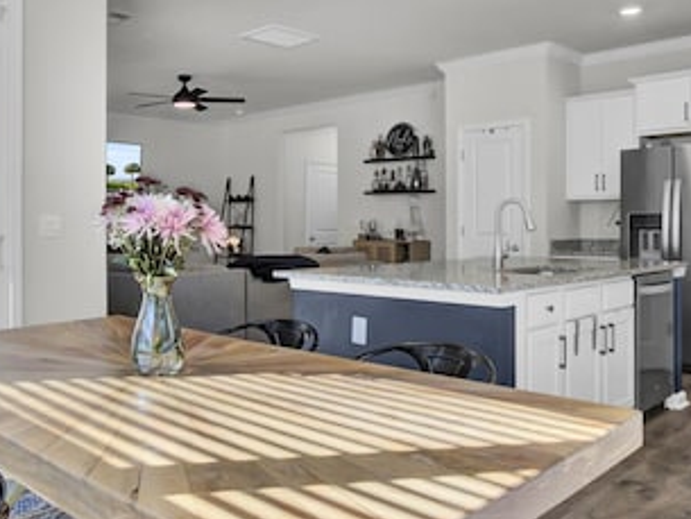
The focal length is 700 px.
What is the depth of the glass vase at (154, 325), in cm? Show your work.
Edge pixels: (154, 276), (158, 375)
Actual span ~ 23.8 cm
Span in the image = sqrt((158 - 154)**2 + (375 - 276)**2) = 99 px
Depth = focal length * actual span / span in the image = 700 * 23.8 / 99 = 168.3 cm
